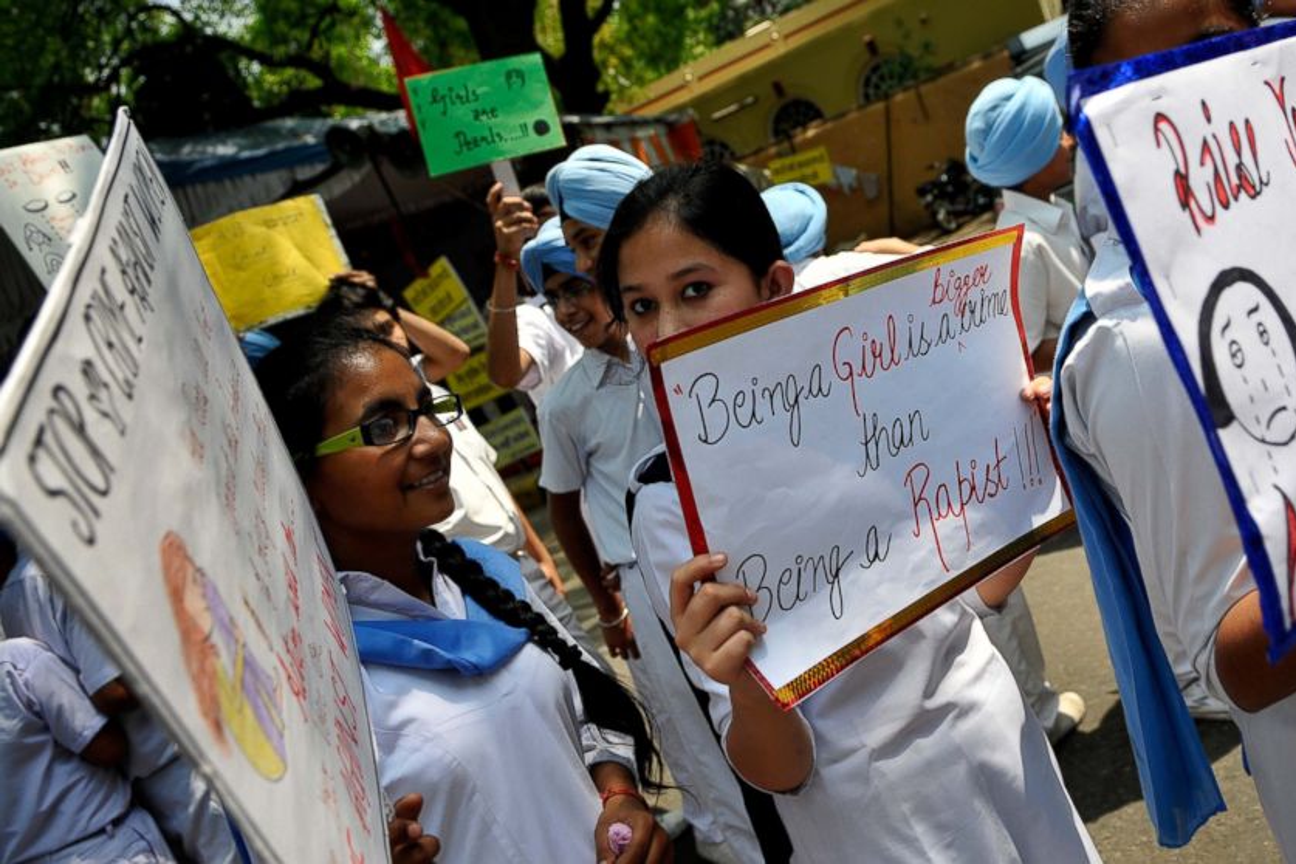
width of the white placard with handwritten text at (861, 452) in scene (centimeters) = 39
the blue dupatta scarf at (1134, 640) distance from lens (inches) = 69
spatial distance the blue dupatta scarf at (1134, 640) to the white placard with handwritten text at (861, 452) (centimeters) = 32
